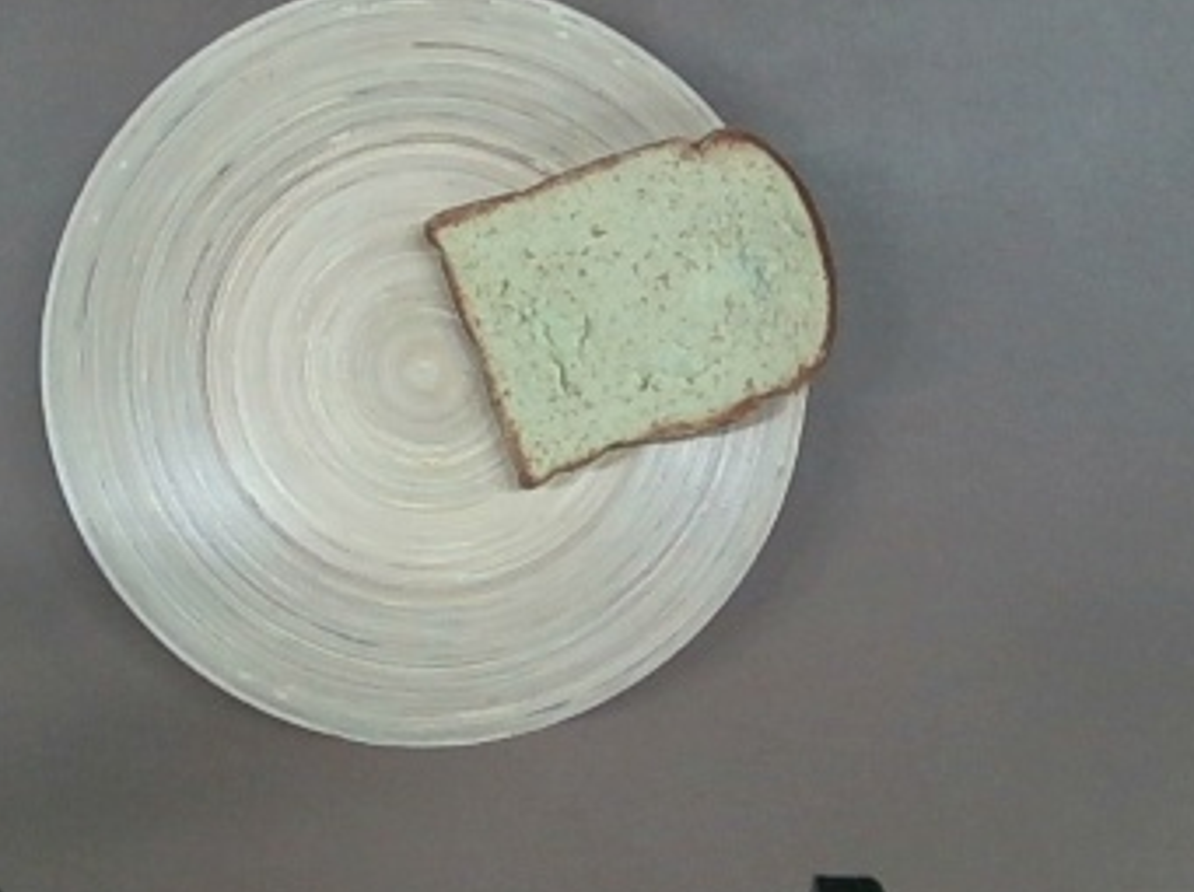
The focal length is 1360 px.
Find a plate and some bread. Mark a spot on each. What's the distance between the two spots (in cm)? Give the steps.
Plate: pixel (292, 487), depth ≈ 56.3 cm
Bread: pixel (642, 295), depth ≈ 51.9 cm
Offset across the image ≈ 16.0 cm
Depth offset = 56.3 − 51.9 = 4.4 cm
Total distance = √(offset across the image² + depth offset²) = √(16.0² + 4.4²) = 16.6 cm
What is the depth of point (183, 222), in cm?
54.3
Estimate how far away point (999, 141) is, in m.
0.555
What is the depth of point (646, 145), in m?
0.513
